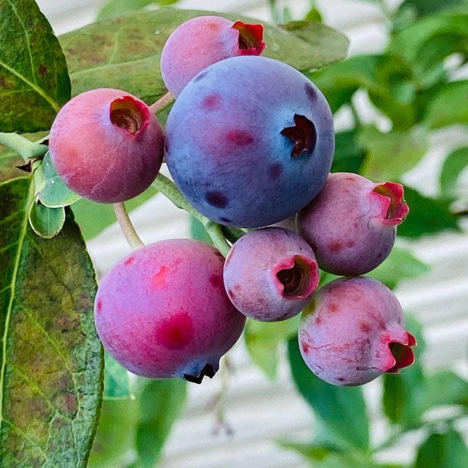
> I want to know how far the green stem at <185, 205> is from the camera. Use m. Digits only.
0.092
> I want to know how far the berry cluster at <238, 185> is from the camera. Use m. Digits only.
0.080
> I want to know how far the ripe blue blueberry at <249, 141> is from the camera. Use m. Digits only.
0.079
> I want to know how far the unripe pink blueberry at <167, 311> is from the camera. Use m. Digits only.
0.084
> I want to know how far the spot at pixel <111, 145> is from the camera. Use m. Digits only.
0.083
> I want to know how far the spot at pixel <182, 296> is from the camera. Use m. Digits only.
0.084
